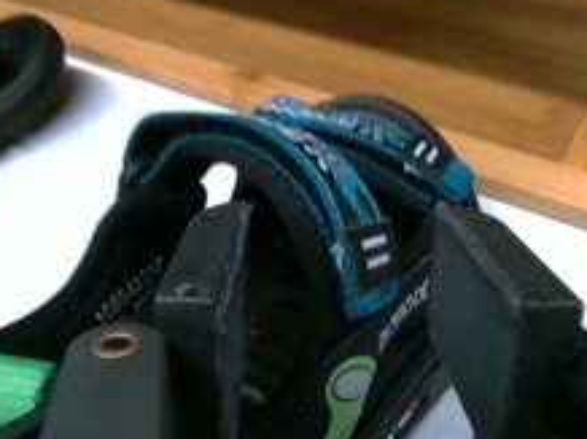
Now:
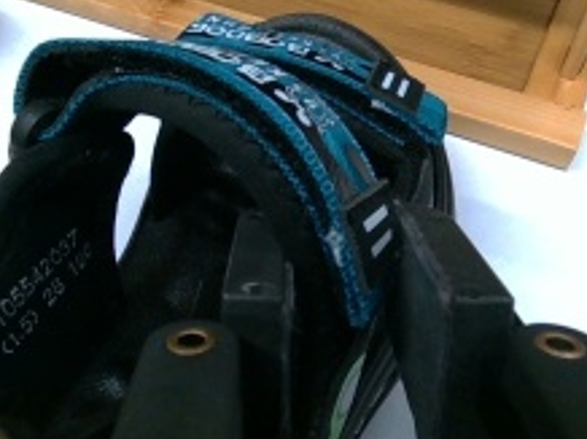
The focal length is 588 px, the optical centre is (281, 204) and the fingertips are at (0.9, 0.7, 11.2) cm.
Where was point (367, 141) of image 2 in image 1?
[399, 196]
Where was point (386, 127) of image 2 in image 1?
[415, 187]
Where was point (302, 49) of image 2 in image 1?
[350, 124]
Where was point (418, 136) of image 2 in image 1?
[442, 194]
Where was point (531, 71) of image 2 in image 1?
[569, 143]
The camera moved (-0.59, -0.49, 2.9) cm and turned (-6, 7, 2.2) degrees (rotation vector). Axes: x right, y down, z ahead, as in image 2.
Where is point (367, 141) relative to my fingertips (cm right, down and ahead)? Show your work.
Same point in image 1: (399, 196)
Lens distortion: small
Corrected for the turn = (399, 196) rotated by (6, -7, -2.2) degrees = (325, 132)
Disparity in x = 325 - 367 = -42 px
Pixels from centre = 325 - 281 = 44 px
Depth = (focal length * move right - pixels from centre * move ahead) / disparity = (588 * (-0.59) - 44 * 2.9) / (-42) = (-346.92 - 127.6) / (-42) = -474.52 / (-42) = 11.3 cm
Right of the camera = (x - centre x) * depth / focal length = (367 - 281) * 11.3 / 588 = 1.7 cm
Down from the camera = (y - centre y) * depth / focal length = (141 - 204) * 11.3 / 588 = -1.2 cm
Offset = (right, down, depth) - fingertips = (1.7, -1.2, 11.3) - (0.9, 0.7, 11.2) = (0.8, -1.9, 0.1) cm
Between the fingers? maybe
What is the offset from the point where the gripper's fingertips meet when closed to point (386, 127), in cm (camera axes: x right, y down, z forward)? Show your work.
Same point in image 1: (415, 187)
Lens distortion: small
Corrected for the turn = (415, 187) rotated by (6, -7, -2.2) degrees = (340, 122)
Disparity in x = 340 - 386 = -46 px
Pixels from centre = 340 - 281 = 59 px
Depth = (focal length * move right - pixels from centre * move ahead) / disparity = (588 * (-0.59) - 59 * 2.9) / (-46) = (-346.92 - 171.1) / (-46) = -518.02 / (-46) = 11.3 cm
Right of the camera = (x - centre x) * depth / focal length = (386 - 281) * 11.3 / 588 = 2.0 cm
Down from the camera = (y - centre y) * depth / focal length = (127 - 204) * 11.3 / 588 = -1.5 cm
Offset = (right, down, depth) - fingertips = (2.0, -1.5, 11.3) - (0.9, 0.7, 11.2) = (1.1, -2.2, 0.1) cm
Between the fingers? no
